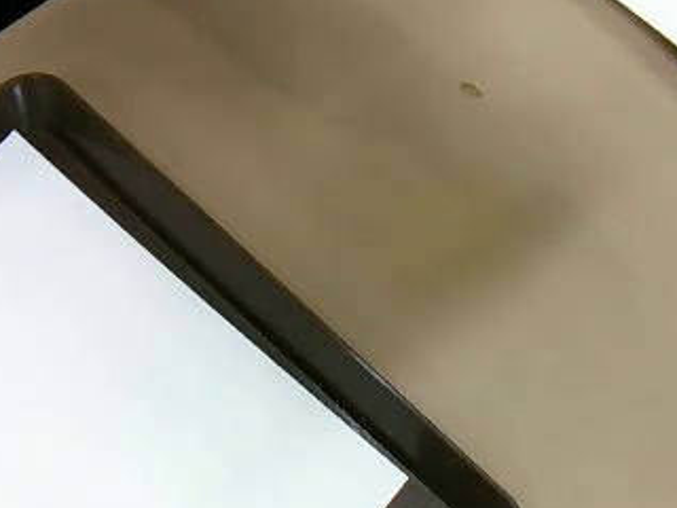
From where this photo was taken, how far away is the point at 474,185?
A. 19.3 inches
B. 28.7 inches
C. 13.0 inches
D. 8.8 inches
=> A
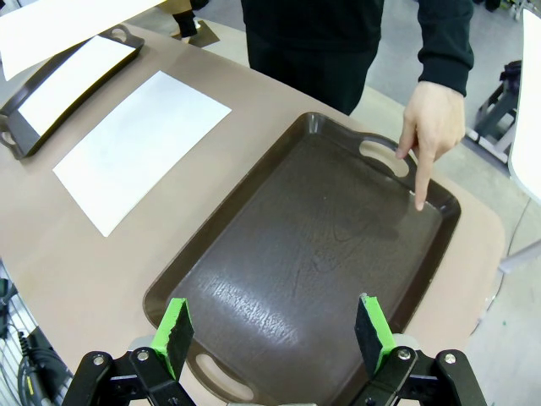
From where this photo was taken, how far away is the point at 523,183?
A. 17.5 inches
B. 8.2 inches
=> A
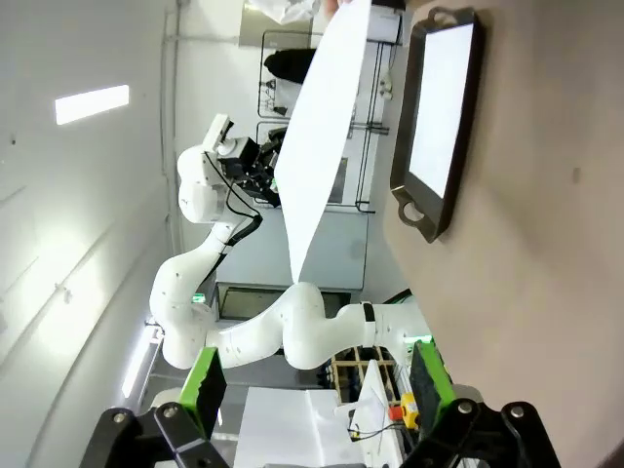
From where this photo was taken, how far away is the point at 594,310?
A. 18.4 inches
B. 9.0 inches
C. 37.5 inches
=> B
